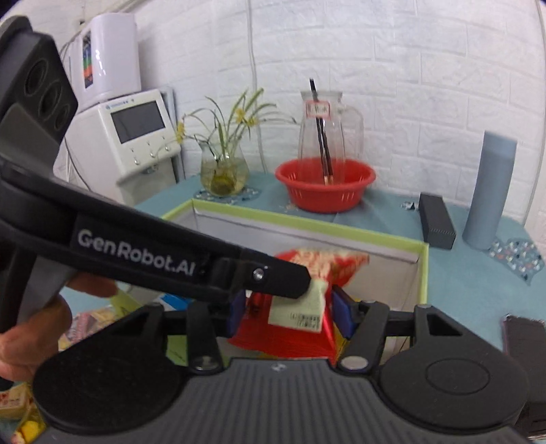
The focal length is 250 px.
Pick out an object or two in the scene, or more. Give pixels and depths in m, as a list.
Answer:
- green-rimmed box (306, 227): 0.250 m

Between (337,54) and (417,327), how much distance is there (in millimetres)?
528

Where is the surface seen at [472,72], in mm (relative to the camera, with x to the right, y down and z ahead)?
(362, -293, 310)

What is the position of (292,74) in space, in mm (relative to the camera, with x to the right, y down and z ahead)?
(23, -336, 487)

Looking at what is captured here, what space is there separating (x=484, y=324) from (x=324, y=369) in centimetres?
27.4

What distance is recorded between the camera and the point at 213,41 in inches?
20.27

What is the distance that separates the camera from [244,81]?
54.3 centimetres

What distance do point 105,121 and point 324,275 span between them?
0.676 metres

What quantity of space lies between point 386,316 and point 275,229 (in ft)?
0.638

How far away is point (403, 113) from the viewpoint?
0.427m

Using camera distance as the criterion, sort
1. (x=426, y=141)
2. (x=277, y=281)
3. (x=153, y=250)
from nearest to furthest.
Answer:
(x=153, y=250), (x=277, y=281), (x=426, y=141)

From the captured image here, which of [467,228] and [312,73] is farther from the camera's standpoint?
[312,73]

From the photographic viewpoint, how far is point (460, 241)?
345 mm

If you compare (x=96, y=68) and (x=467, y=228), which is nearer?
(x=467, y=228)

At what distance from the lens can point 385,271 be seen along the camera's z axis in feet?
0.749

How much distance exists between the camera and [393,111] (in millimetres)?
434

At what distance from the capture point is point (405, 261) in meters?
0.214

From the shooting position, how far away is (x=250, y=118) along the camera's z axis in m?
0.472
